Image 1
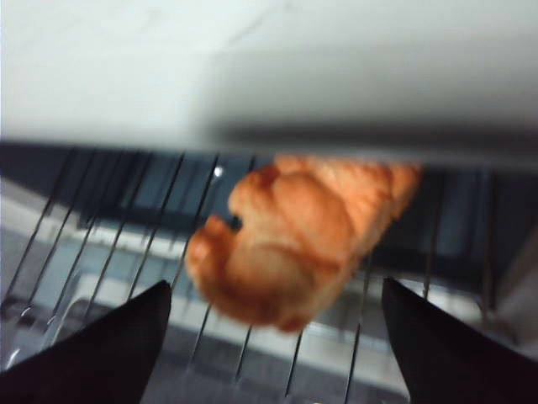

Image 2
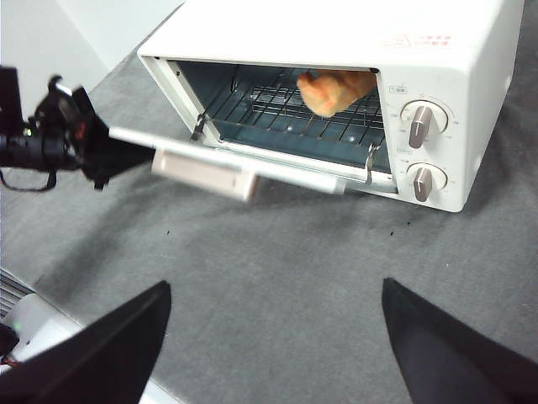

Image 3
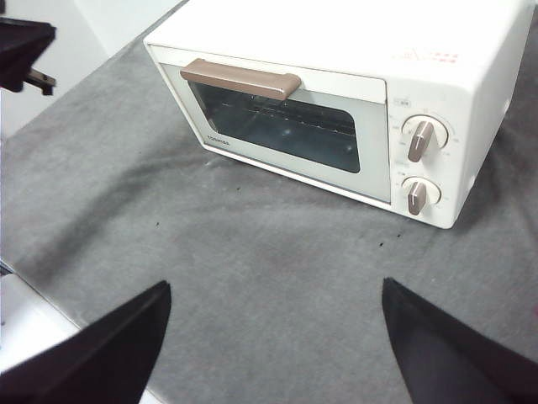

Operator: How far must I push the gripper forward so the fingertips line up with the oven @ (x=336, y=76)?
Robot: 22.8 centimetres
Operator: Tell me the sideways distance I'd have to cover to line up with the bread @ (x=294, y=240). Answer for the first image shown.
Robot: Right: 0.5 centimetres
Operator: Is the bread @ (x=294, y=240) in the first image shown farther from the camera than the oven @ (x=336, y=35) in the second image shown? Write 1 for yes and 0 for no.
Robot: 0
